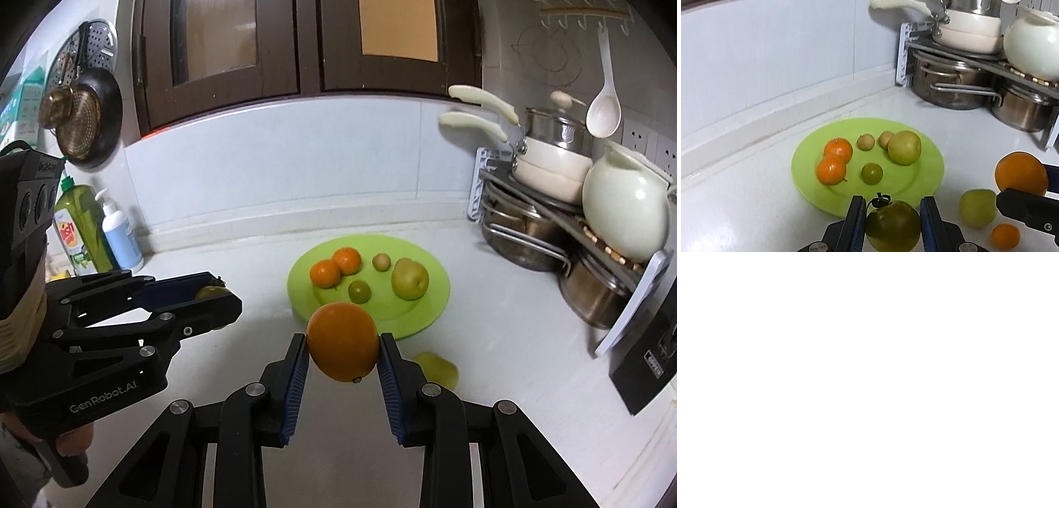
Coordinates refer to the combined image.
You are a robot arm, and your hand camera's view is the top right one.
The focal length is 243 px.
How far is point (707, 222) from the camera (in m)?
0.24
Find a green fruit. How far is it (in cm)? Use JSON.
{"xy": [871, 173], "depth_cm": 31.1}
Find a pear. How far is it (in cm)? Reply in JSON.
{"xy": [904, 148], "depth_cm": 33.7}
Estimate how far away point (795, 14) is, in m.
0.35
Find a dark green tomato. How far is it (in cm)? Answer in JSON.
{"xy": [893, 229], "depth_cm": 10.4}
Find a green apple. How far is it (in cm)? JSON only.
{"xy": [977, 207], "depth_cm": 25.8}
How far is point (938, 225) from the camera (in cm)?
9.3
